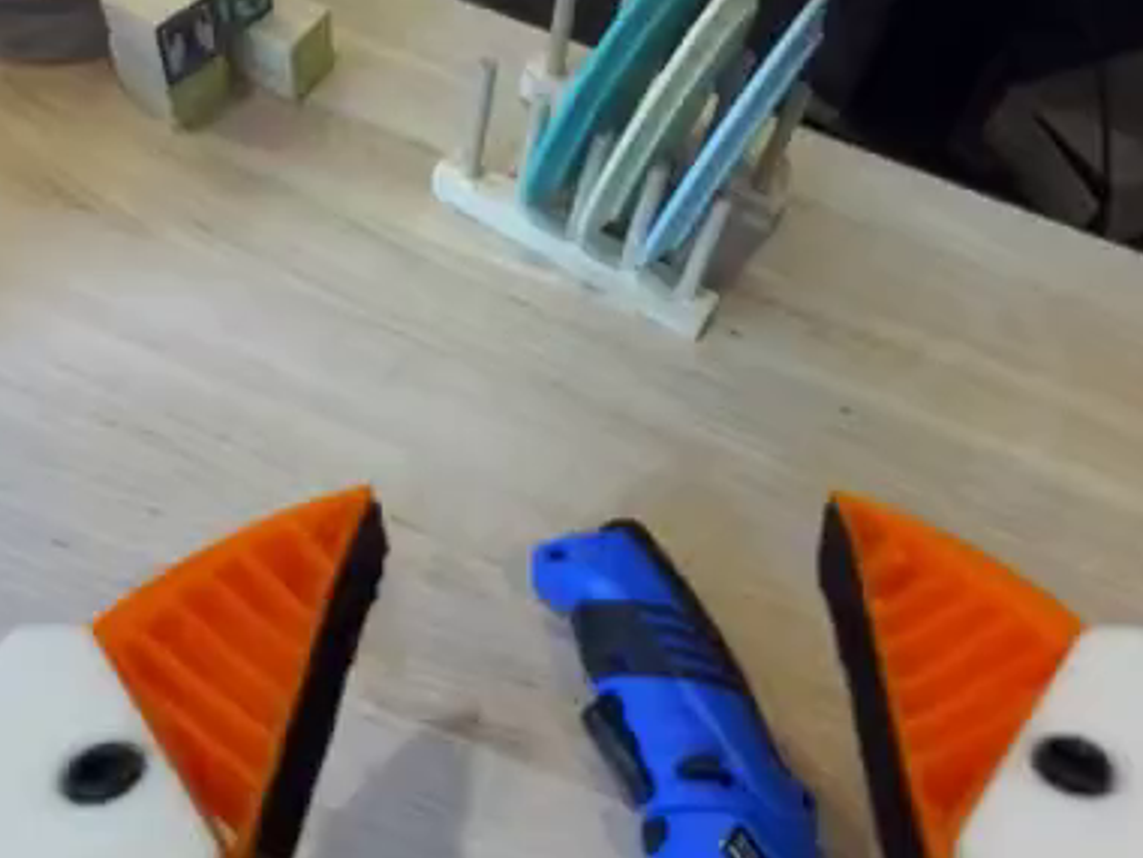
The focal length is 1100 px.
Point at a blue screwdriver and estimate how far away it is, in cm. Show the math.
Position in the image: (687, 787)
Endpoints: (640, 836), (793, 771)
Size in pixels = √((793 − 640)² + (836 − 771)²) = 166 px
Physical size ≈ 5.1 cm
Distance = focal length × physical size / size in pixels = 1100 × 5.1 / 166 = 33.8 cm
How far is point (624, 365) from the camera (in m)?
0.439
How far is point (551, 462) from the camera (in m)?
0.415
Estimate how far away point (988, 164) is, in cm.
169.4
